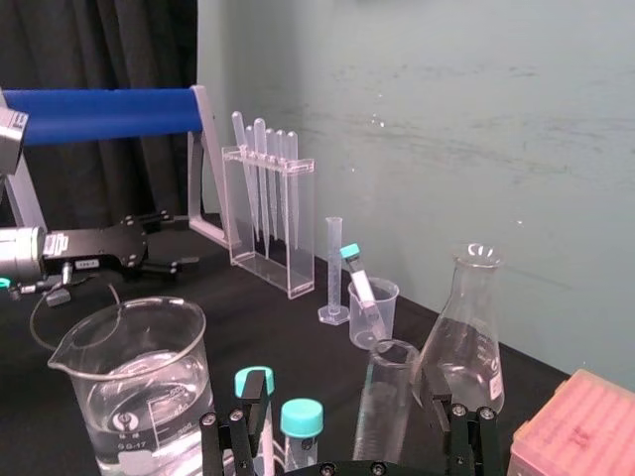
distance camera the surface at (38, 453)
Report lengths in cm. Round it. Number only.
32

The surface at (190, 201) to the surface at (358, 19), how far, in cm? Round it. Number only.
51

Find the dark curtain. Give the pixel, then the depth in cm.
(90, 50), 92 centimetres

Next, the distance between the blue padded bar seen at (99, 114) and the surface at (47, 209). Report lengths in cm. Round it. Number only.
67

